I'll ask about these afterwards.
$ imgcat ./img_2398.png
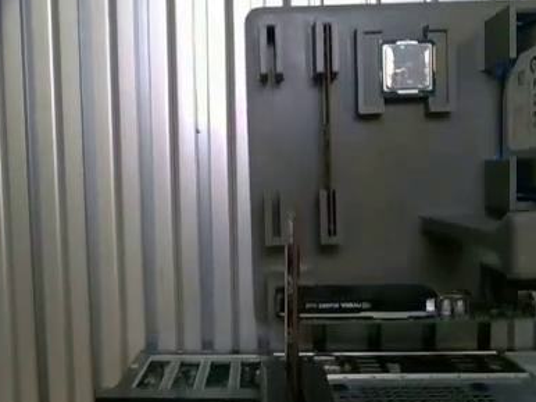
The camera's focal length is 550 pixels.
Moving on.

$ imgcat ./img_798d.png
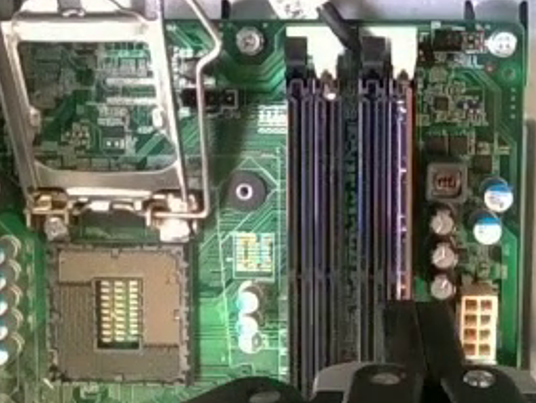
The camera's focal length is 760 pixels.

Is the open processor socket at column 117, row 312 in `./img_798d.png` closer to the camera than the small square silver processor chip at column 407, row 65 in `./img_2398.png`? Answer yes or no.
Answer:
yes
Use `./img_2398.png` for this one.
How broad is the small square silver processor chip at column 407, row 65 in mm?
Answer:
33 millimetres
